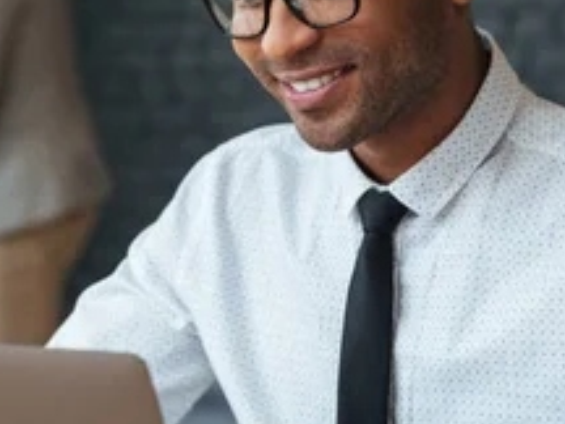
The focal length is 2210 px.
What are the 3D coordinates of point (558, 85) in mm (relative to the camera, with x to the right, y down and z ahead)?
(694, -319, 5587)

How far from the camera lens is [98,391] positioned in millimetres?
1264

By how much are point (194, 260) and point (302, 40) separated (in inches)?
11.7

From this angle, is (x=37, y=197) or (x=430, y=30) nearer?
(x=430, y=30)

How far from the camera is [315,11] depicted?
1.79 m

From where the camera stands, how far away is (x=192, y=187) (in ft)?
6.66

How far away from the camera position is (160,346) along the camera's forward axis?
2.02m

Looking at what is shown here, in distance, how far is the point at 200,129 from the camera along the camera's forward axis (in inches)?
248

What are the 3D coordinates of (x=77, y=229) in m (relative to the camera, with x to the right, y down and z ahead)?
(-0.48, 0.04, 5.17)

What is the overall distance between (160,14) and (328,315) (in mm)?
4611

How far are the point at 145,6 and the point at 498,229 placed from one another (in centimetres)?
472

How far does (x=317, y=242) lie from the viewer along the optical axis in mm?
1914

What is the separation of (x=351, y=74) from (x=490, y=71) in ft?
0.48

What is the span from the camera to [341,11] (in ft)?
5.88

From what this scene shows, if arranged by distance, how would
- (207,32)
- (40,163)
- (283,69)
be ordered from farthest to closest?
(207,32) > (40,163) > (283,69)

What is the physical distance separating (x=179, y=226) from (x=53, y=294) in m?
3.19

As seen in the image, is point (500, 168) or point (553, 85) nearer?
point (500, 168)

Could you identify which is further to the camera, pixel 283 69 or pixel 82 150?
pixel 82 150

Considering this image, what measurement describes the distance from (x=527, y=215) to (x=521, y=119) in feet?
0.33

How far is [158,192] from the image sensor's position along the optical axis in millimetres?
6421

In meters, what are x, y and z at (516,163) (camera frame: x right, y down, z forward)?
(0.19, -0.04, 1.85)

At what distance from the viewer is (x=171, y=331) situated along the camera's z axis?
6.62ft

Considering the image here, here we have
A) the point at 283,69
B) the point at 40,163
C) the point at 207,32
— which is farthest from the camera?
the point at 207,32
